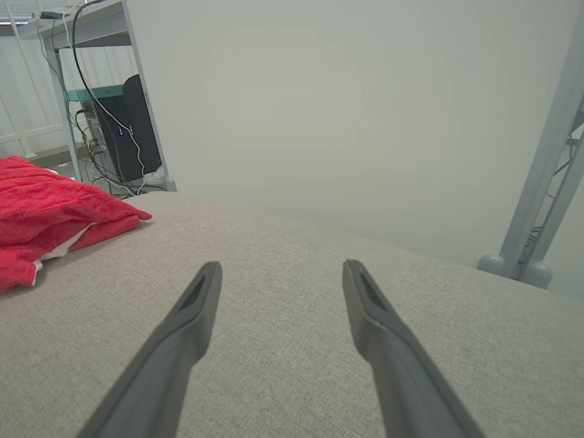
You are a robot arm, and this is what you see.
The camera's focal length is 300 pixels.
Q1. How far is pixel (180, 339) from the garment at (4, 219) in mm? Tell me briefly.
A1. Pixel (180, 339) and the garment at (4, 219) are 335 mm apart.

Q2. Pixel (180, 339) and pixel (490, 210): which is further from the camera? Tell me briefly.
A2. Between pixel (180, 339) and pixel (490, 210), the greater distance from the camera belongs to pixel (490, 210).

Q3. Distance of the garment at (4, 219) from the lens in mm? Tell me briefly.
A3. Seen from the camera, the garment at (4, 219) lies at a depth of 280 mm.

Q4. Can you measure pixel (574, 393) to pixel (143, 233) in mm? Tell me briefly.
A4. Pixel (574, 393) and pixel (143, 233) sit about 446 mm from each other.

Q5. Can you see whether pixel (574, 393) or pixel (30, 152) is farther from the camera? Tell me briefly.
A5. Seen from the camera, of pixel (574, 393) and pixel (30, 152) the further one is pixel (30, 152).

